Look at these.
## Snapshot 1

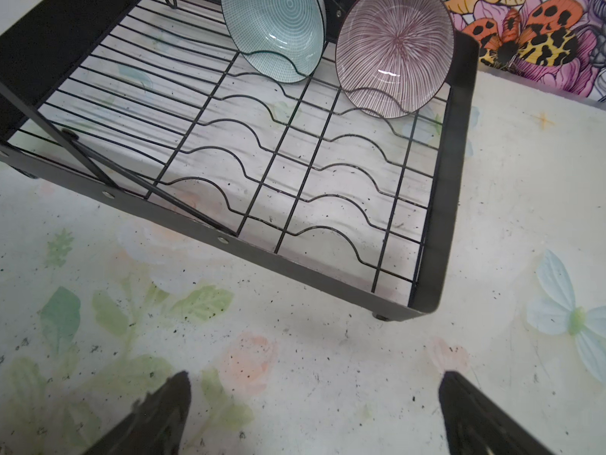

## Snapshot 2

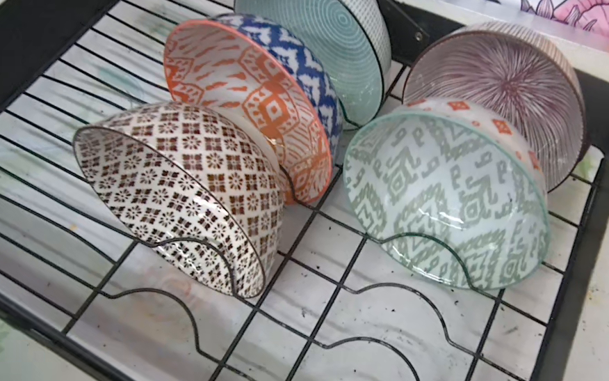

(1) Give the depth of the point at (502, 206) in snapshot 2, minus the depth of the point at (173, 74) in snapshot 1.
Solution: -5.2 centimetres
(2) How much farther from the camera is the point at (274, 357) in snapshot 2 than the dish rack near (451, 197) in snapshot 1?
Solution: 8.4 centimetres
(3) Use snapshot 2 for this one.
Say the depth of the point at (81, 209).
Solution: 35.6 centimetres
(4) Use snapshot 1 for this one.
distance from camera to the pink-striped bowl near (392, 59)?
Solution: 29.2 centimetres
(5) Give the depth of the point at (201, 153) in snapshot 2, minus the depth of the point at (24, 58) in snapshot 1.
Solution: -3.5 centimetres
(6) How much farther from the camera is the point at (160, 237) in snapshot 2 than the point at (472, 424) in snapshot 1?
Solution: 24.4 centimetres
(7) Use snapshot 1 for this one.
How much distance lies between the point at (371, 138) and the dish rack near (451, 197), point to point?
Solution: 10.8 centimetres
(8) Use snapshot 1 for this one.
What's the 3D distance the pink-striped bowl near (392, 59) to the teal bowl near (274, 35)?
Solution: 13.8 centimetres
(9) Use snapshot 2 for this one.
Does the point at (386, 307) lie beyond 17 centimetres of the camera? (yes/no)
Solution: yes
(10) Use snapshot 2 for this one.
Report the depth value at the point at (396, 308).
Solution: 28.8 centimetres
